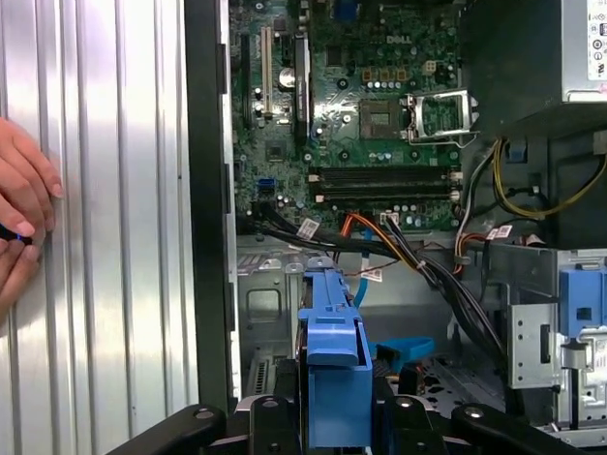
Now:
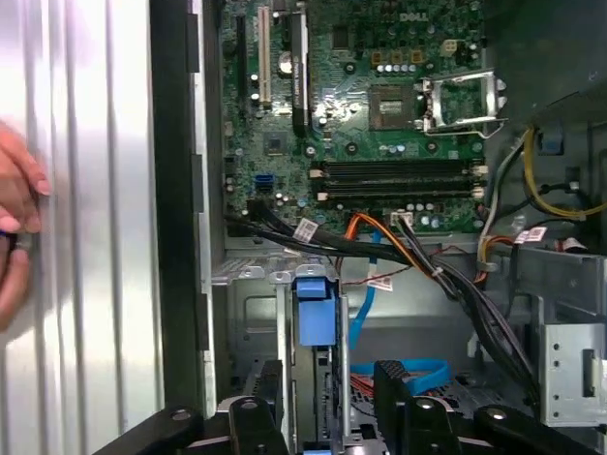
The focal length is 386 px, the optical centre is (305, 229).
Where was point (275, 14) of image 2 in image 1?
[276, 33]
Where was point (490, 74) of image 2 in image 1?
[465, 92]
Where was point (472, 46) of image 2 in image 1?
[450, 67]
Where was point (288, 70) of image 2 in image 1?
[288, 84]
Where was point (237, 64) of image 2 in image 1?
[241, 78]
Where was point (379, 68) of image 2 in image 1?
[369, 84]
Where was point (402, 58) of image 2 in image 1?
[389, 76]
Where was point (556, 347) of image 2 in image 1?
[520, 323]
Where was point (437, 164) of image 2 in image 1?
[419, 170]
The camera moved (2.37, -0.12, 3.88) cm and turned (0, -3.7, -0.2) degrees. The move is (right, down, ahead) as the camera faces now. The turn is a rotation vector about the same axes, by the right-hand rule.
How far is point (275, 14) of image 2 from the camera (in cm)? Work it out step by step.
In image 1: (276, 33)
Lens distortion: small
With the camera's turn undone = (276, 33) rotated by (0, 3.7, 0.2) degrees = (302, 33)
Shift in x = 302 - 275 = 27 px
Pixels from centre = 302 - 305 = -3 px
Depth = (focal length * move right - pixels from centre * move ahead) / shift = (386 * 2.37 - (-3) * 3.88) / 27 = (914.82 - (-11.64)) / 27 = 926.46 / 27 = 34.3 cm
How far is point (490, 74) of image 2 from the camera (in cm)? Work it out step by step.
In image 1: (465, 92)
Lens distortion: small
With the camera's turn undone = (465, 92) rotated by (0, 3.7, 0.2) degrees = (496, 89)
Shift in y = 89 - 74 = 15 px
Pixels from centre = 89 - 229 = -140 px
Depth = (focal length * move down - pixels from centre * move ahead) / shift = (386 * (-0.12) - (-140) * 3.88) / 15 = (-46.32 - (-543.2)) / 15 = 496.88 / 15 = 33.1 cm
